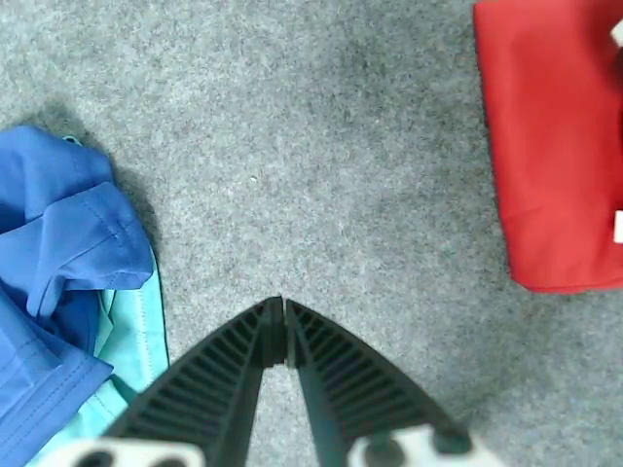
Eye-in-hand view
**Question:** Compute the depth of the blue shirt seen at column 57, row 233 in camera coordinates. Measure in millimeters. Number only.
**Answer:** 164

**Question:** Compute the depth of the red shirt seen at column 554, row 145 in camera coordinates. Measure in millimeters. Number only.
**Answer:** 179

**Question:** Compute the depth of the teal shirt seen at column 131, row 341 in camera coordinates. Measure in millimeters. Number only.
**Answer:** 195

